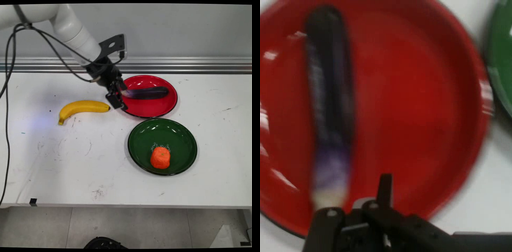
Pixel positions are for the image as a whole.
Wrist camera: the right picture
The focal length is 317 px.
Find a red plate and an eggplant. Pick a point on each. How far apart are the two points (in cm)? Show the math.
Red plate: pixel (414, 104), depth ≈ 30.4 cm
Eggplant: pixel (330, 104), depth ≈ 27.6 cm
Offset in the image plane ≈ 7.3 cm
Depth offset = 30.4 − 27.6 = 2.8 cm
Total distance = √(offset in the image plane² + depth offset²) = √(7.3² + 2.8²) = 7.8 cm
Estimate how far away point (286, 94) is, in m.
0.316
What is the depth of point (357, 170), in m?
0.296
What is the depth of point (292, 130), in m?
0.308
